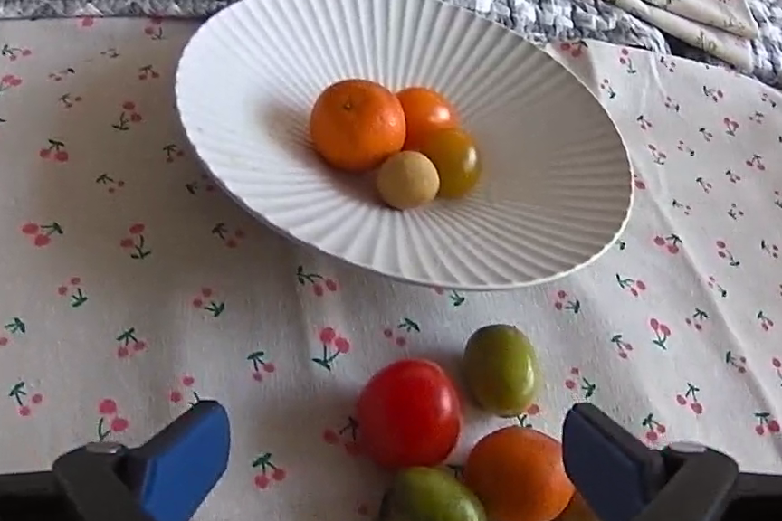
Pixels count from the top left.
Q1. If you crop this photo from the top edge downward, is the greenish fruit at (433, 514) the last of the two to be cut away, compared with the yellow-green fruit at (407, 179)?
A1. Yes

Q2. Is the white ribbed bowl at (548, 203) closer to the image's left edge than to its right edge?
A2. No

